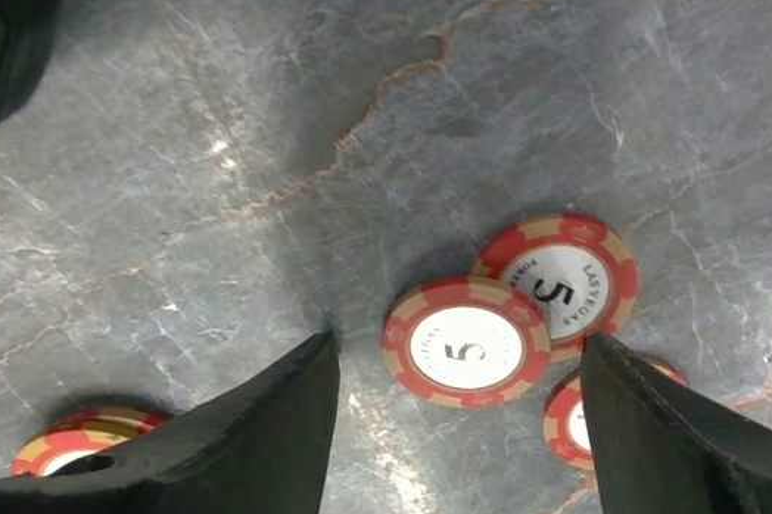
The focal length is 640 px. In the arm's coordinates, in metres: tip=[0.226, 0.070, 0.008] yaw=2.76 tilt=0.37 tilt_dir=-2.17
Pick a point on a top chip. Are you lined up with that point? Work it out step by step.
Top chip: at (557, 255)
Spot straight below the gripper: (458, 343)
Gap right in the image ≈ 0.023 m
Gap up in the image ≈ 0.021 m
Image right, in the arm's axes = (cos(yaw), sin(yaw)) = (cos(2.76), sin(2.76)) = (-0.928, 0.372)
Image up, in the arm's axes = (-sin(yaw), cos(yaw)) = (-0.372, -0.928)
Move = gap right × image right + gap up × image up = 0.023 × (-0.928, 0.372) + 0.021 × (-0.372, -0.928) = (-0.029, -0.011) m
Target = tip + move = (0.226, 0.070) + (-0.029, -0.011) = (0.197, 0.059) m
Distance to move = √((-0.029)² + (-0.011)²) = 0.031 m
Lined up (within 0.02 m)? 0.031 ≥ 0.02, so no
